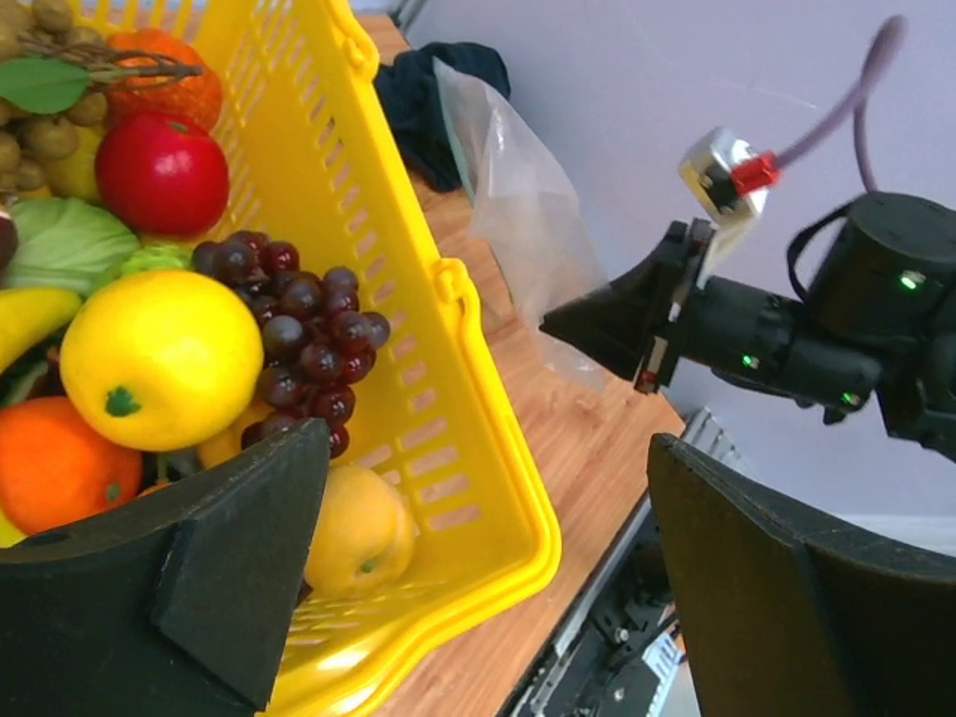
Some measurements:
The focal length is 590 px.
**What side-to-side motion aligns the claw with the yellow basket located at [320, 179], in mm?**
left: 105 mm

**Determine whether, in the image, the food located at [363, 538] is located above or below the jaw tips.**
below

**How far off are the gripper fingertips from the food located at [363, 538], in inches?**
5.8 in

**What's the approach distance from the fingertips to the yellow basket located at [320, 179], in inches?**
8.9 in

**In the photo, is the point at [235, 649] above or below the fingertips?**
below

